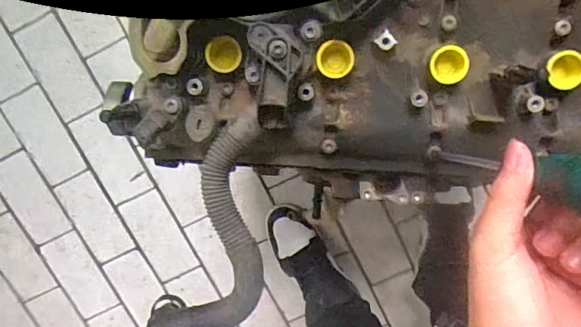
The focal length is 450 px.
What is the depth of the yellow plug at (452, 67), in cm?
35.8
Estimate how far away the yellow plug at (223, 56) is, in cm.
36.4
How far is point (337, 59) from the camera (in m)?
0.35
